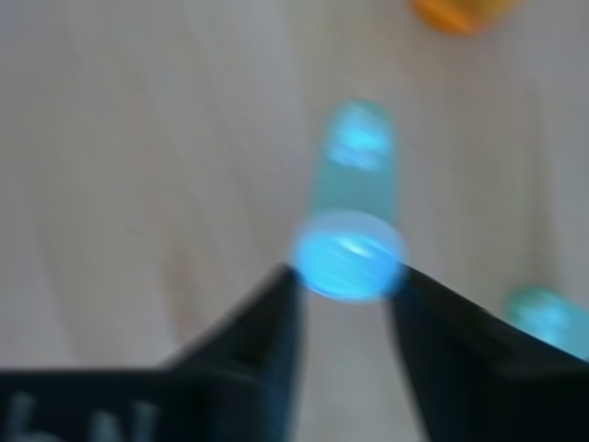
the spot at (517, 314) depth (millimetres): 152
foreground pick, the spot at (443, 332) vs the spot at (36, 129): spot at (443, 332)
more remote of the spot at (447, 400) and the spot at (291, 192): spot at (291, 192)
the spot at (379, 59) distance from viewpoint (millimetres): 145
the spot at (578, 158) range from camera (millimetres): 143
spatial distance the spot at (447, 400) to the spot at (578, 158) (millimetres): 119
